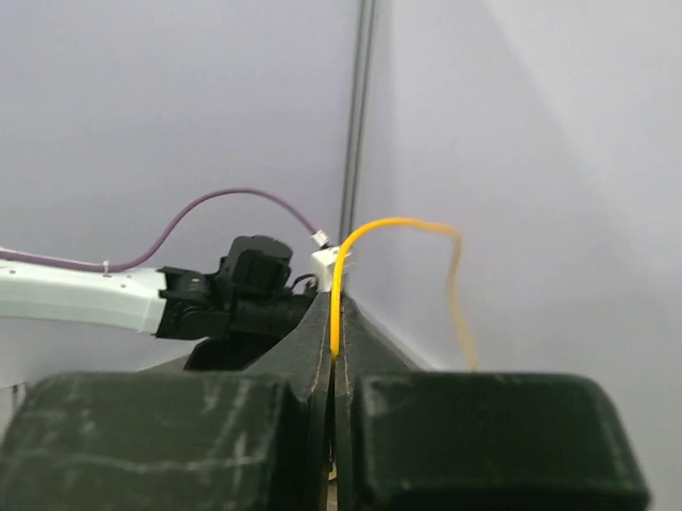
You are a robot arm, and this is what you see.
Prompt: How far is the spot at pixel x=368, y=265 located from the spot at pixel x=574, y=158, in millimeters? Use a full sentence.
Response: The real-world distance between the spot at pixel x=368, y=265 and the spot at pixel x=574, y=158 is approximately 559 millimeters.

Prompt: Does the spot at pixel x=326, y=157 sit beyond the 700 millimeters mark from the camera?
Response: Yes

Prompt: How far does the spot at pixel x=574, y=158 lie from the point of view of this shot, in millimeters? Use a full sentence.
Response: Measured from the camera, the spot at pixel x=574, y=158 is 592 millimeters away.

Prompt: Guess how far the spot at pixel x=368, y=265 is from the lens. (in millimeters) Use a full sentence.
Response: The spot at pixel x=368, y=265 sits 1053 millimeters from the camera.

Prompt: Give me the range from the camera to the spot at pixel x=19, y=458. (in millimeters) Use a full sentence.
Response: Relative to the camera, the spot at pixel x=19, y=458 sits at a depth of 31 millimeters.

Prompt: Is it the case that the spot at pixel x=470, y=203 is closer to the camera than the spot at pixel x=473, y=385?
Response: No

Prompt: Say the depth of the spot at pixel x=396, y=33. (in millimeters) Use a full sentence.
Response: The range from the camera to the spot at pixel x=396, y=33 is 809 millimeters.

